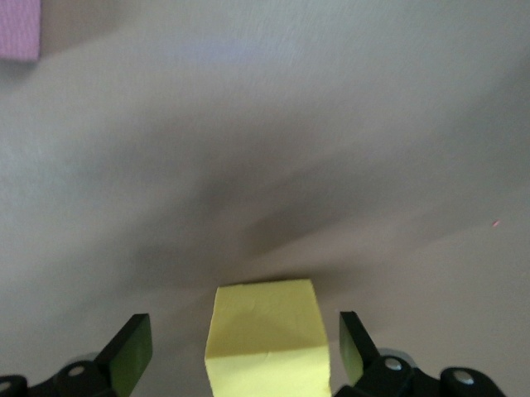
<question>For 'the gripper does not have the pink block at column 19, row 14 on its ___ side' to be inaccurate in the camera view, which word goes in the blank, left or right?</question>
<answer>Left.</answer>
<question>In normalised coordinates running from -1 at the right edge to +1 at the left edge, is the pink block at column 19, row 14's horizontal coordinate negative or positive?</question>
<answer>Positive.</answer>
